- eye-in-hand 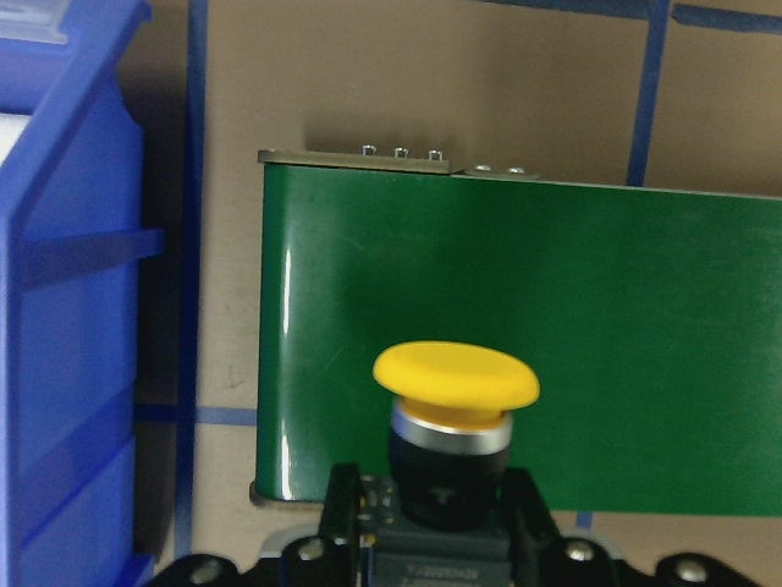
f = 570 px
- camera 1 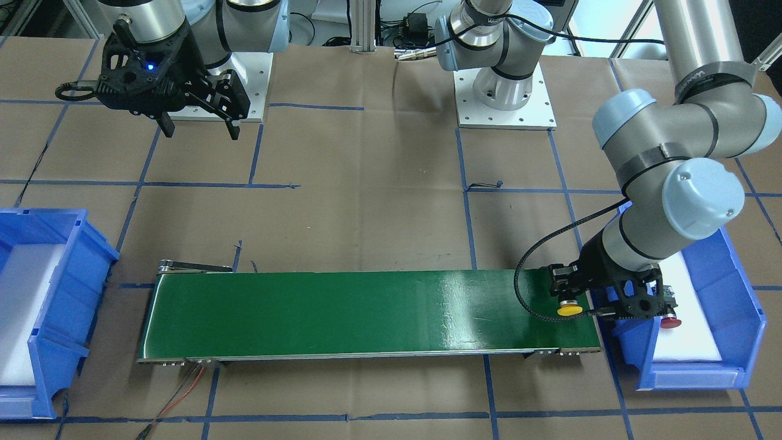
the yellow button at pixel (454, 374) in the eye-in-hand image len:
4 cm
